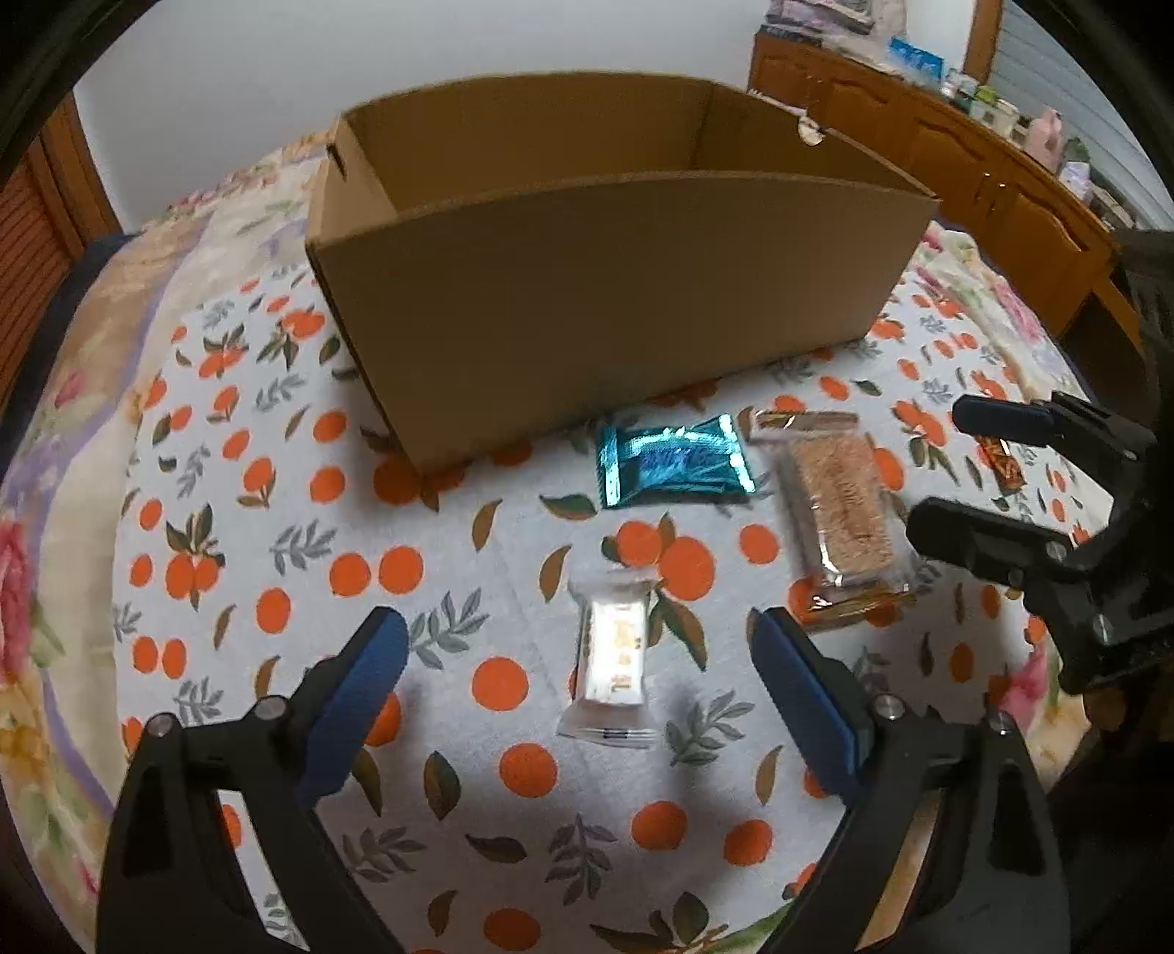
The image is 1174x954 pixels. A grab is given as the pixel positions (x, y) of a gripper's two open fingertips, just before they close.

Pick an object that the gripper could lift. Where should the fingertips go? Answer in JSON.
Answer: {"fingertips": [[548, 647], [669, 654]]}

